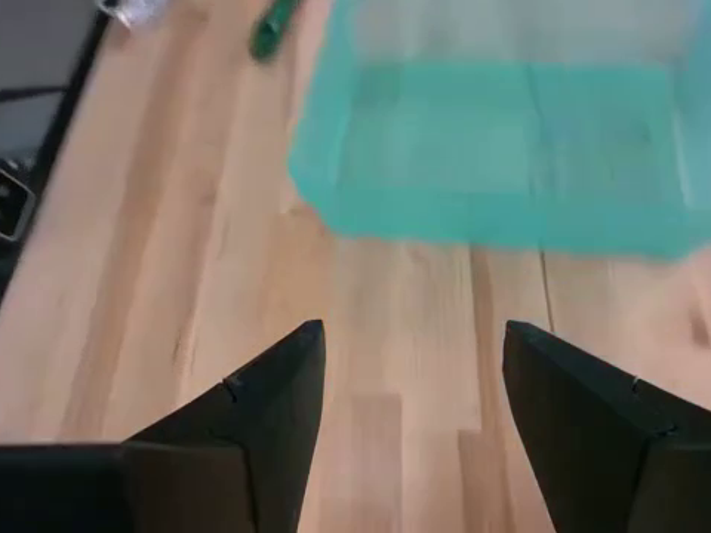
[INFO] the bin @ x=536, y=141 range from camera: 339 mm.
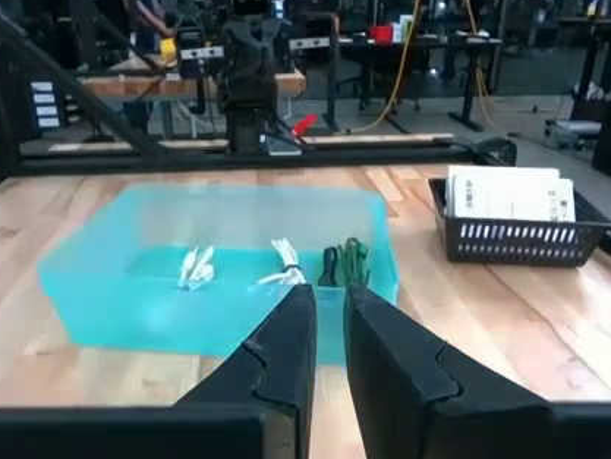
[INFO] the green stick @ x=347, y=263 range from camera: 443 mm.
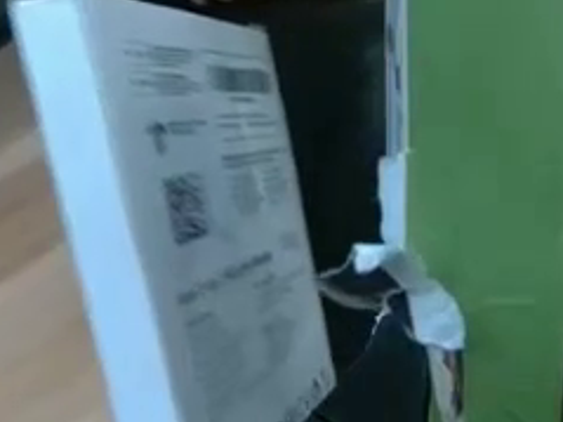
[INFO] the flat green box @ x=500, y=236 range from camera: 60 mm.
